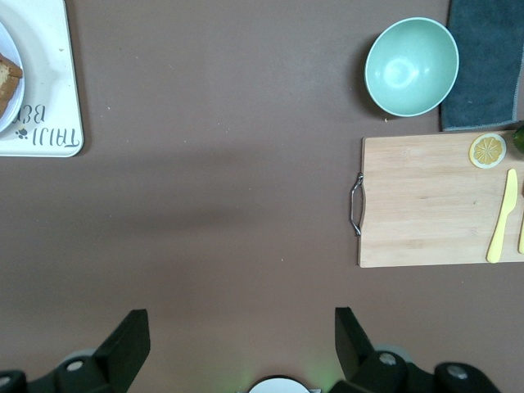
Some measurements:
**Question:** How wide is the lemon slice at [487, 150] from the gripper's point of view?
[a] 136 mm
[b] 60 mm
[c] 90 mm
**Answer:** [b]

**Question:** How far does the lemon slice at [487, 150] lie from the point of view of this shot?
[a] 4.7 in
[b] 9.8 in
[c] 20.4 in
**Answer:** [c]

